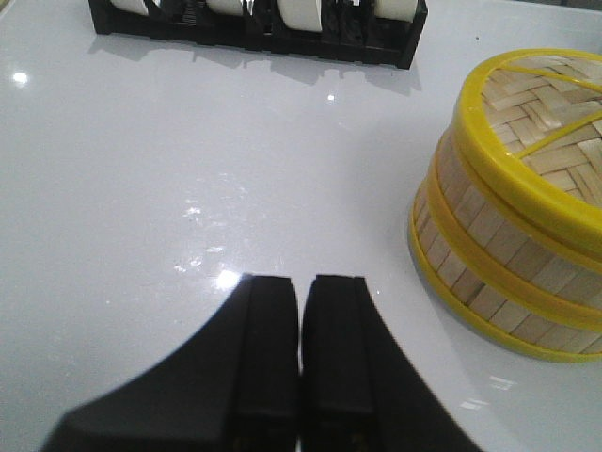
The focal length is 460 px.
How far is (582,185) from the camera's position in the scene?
280mm

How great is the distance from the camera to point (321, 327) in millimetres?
91

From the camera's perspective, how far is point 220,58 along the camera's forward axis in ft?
1.898

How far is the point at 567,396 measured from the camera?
35.0cm

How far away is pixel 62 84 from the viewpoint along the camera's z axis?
0.514m

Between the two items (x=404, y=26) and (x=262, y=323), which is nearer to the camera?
(x=262, y=323)

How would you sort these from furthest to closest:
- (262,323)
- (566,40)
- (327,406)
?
1. (566,40)
2. (262,323)
3. (327,406)

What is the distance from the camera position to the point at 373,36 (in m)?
0.601

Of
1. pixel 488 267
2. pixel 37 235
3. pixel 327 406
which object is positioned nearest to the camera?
pixel 327 406

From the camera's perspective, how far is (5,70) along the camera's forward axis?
1.698 feet

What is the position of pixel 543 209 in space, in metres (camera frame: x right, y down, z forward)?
(0.145, 0.003, 0.279)

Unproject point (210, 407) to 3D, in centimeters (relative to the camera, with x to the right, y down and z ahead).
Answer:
(-1.3, 3.0, 6.8)

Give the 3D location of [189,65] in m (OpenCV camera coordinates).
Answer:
(-0.136, -0.170, 0.563)

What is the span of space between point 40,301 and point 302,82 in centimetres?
36.8

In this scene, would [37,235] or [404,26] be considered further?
[404,26]

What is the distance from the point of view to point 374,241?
16.66 inches

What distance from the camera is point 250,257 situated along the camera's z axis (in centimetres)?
39.7

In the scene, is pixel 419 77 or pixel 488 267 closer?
pixel 488 267

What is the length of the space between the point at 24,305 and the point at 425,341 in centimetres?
30.7

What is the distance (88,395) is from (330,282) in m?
0.274

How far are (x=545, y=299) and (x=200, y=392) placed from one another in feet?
1.002

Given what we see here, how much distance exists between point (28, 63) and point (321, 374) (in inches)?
22.89

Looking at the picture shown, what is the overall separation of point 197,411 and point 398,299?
1.108ft
